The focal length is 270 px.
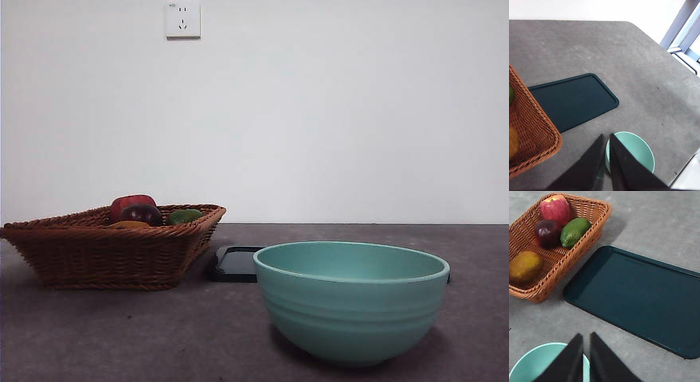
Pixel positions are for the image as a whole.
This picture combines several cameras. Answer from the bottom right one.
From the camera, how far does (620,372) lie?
8.8 centimetres

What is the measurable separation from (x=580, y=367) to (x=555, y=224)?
19.97 inches

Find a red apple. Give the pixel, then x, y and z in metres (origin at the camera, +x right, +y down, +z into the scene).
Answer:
[555,208], at (-0.108, -0.173, 0.595)

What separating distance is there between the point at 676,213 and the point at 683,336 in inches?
12.65

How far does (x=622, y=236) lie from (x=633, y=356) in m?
0.285

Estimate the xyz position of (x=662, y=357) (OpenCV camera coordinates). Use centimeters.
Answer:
(8.6, 10.6, 42.1)

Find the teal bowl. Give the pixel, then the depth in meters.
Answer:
(532, 371), 0.397 meters

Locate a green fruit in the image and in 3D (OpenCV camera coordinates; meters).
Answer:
(575, 230), at (-0.060, -0.116, 0.556)

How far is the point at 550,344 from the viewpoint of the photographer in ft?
1.288

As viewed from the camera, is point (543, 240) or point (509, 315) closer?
point (509, 315)

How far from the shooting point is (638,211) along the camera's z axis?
663 mm

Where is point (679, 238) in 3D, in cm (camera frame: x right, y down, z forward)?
(15.7, -10.1, 58.2)

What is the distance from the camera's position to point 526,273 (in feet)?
1.702

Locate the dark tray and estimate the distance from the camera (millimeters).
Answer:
[647, 298], 488 millimeters

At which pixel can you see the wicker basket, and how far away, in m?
(586,240), 0.528 m

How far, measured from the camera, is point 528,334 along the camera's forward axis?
1.565ft

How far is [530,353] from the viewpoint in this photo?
0.391 metres

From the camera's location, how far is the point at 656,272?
0.525 m

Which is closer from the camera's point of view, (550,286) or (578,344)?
(578,344)

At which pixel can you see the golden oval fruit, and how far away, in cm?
[524,266], 51.6 cm

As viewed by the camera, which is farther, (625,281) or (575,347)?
(625,281)

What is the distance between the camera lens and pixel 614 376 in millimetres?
85

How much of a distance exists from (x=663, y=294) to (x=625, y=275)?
3.30 inches
